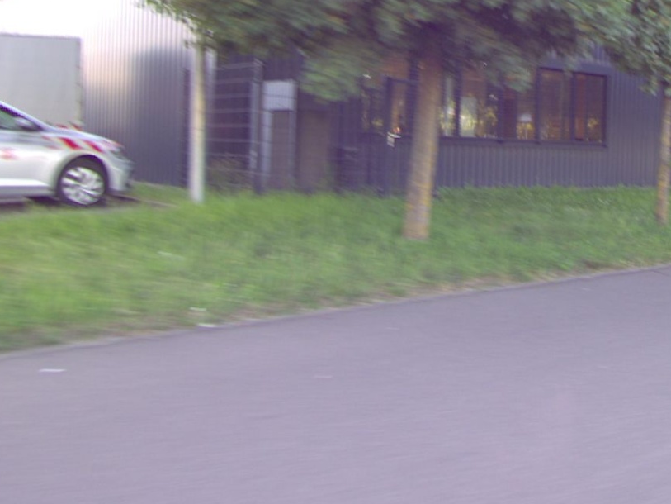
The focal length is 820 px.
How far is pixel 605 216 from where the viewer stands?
1154 cm

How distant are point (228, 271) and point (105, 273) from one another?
37.0 inches

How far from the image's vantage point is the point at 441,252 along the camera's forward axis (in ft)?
27.1

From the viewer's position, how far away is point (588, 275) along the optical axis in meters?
8.21

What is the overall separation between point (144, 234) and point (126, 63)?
874 centimetres

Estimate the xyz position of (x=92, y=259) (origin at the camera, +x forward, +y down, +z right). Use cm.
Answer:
(686, 4, -194)

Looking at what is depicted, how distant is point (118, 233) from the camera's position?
8.19 m

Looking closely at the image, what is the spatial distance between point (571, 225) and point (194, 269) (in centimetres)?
554

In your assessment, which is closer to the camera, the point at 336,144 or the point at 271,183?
the point at 271,183

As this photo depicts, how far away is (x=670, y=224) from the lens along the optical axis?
11192mm

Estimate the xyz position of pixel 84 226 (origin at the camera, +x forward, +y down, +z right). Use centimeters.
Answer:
(817, -25, -239)

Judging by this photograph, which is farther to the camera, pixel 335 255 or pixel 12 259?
pixel 335 255

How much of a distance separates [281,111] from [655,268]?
586cm

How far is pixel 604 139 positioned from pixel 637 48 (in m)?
10.6

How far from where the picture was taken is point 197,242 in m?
8.03

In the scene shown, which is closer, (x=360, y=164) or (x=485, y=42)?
(x=485, y=42)

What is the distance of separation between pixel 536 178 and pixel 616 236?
7753 mm

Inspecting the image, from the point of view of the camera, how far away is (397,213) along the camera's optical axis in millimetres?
9975

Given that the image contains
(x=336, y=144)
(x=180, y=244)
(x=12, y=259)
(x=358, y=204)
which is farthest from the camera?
(x=336, y=144)

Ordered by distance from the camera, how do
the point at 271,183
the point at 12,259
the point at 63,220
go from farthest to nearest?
the point at 271,183, the point at 63,220, the point at 12,259

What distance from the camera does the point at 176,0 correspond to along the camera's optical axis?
22.3 feet

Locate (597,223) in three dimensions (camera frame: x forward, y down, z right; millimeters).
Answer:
(10980, -363, 3601)

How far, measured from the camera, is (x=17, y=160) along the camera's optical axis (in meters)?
9.84
